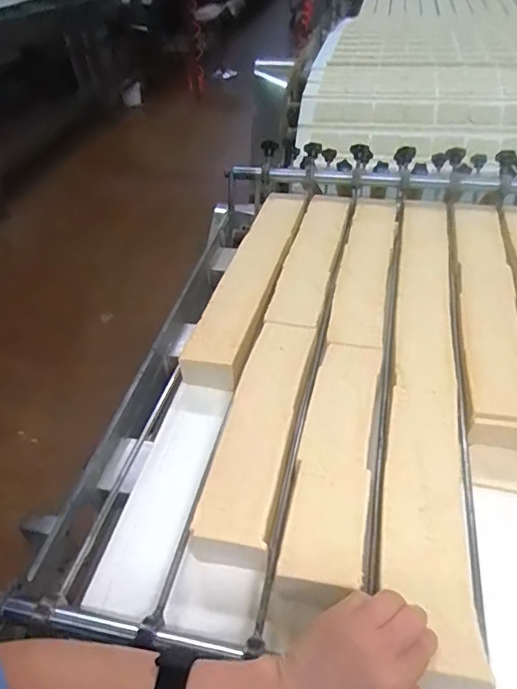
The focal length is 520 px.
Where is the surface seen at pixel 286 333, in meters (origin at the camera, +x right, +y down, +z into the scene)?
(0.039, -0.016, 0.733)

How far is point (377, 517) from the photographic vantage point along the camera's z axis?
20.29 inches

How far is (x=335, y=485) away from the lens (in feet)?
1.785

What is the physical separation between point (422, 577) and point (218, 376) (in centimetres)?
35.6

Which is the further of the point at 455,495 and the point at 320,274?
the point at 320,274

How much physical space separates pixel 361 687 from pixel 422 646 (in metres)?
0.064

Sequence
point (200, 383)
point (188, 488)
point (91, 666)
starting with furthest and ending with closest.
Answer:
point (200, 383)
point (188, 488)
point (91, 666)

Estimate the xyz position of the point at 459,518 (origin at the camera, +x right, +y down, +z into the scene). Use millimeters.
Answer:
(197, 171, 508)

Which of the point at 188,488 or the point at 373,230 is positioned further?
the point at 373,230

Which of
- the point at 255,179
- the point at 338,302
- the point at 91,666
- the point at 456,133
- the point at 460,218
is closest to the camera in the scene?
the point at 91,666

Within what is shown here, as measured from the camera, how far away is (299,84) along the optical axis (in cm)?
164.5

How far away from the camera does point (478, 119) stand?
1.402 metres

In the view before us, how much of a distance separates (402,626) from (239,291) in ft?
1.756

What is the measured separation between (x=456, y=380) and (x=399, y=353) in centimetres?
8.2

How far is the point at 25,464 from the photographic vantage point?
223.8 cm

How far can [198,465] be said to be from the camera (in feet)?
2.050

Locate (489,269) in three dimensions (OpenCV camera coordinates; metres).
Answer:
(0.370, -0.120, 0.829)

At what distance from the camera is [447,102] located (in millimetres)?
1424

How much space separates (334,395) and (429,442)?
121 millimetres

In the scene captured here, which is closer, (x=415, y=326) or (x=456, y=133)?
(x=415, y=326)

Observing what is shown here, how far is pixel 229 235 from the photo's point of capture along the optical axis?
3.486ft

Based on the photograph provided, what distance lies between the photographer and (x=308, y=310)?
0.766 meters

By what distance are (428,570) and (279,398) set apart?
0.815 feet
